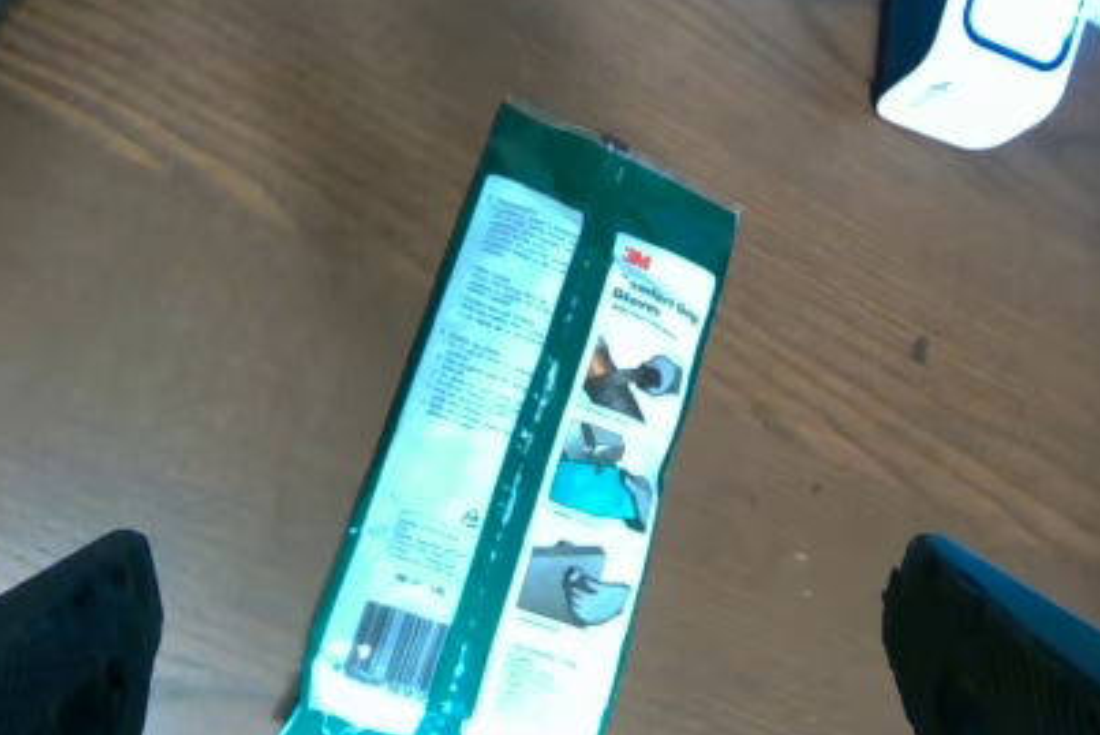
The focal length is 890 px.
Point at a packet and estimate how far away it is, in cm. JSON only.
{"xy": [470, 635], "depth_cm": 37.0}
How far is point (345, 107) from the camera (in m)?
0.415
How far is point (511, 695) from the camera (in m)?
0.371
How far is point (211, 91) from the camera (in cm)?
39.6
